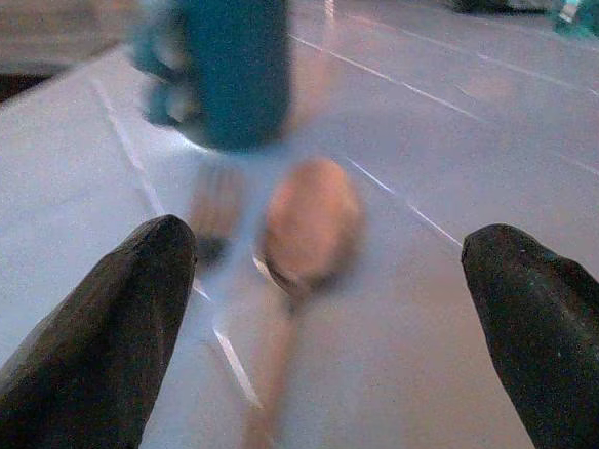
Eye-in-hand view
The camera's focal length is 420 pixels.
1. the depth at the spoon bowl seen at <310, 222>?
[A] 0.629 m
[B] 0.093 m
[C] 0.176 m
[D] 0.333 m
[C] 0.176 m
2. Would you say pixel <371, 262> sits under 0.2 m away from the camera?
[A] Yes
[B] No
[A] Yes
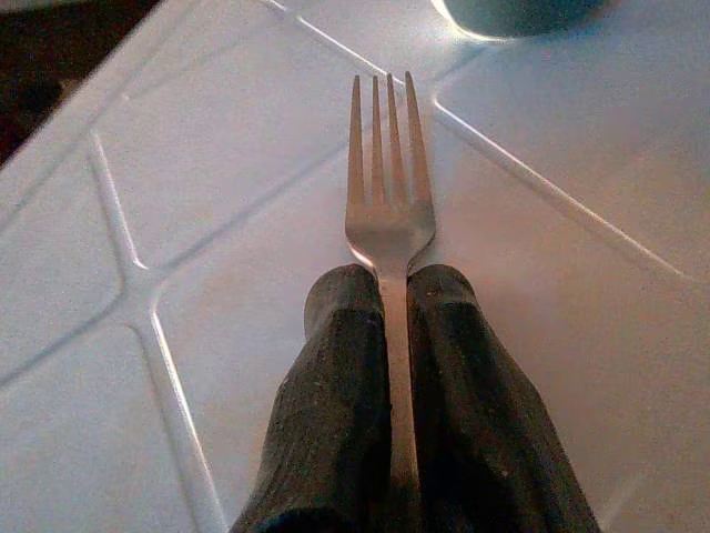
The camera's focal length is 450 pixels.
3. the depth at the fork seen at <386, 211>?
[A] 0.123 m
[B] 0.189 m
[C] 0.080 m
[A] 0.123 m
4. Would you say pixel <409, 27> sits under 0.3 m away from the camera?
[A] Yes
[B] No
[A] Yes
